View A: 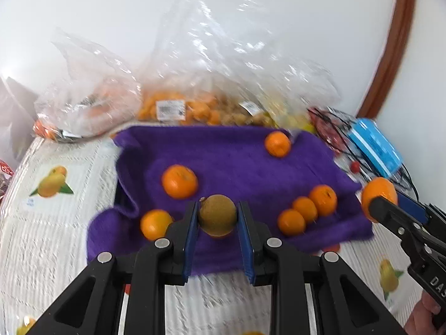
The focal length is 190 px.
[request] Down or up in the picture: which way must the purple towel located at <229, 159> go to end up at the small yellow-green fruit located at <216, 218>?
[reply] Down
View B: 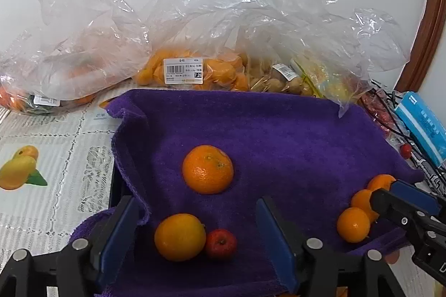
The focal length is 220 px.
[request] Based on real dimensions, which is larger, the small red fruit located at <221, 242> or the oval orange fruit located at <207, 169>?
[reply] The oval orange fruit
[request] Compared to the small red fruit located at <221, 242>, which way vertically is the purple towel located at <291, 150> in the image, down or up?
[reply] Up
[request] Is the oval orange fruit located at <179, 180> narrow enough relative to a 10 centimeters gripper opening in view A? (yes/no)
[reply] Yes
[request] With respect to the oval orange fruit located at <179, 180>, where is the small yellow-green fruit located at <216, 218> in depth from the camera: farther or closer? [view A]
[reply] Closer
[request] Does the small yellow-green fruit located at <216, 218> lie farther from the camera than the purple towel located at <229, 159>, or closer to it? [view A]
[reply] Closer
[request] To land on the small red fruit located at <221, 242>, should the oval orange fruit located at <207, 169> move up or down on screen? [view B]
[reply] Down
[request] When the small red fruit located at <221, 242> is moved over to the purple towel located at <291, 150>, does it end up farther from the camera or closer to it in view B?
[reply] Farther
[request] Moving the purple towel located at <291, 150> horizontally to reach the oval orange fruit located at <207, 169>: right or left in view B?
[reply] Left
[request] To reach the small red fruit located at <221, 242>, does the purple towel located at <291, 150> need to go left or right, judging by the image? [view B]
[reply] Left
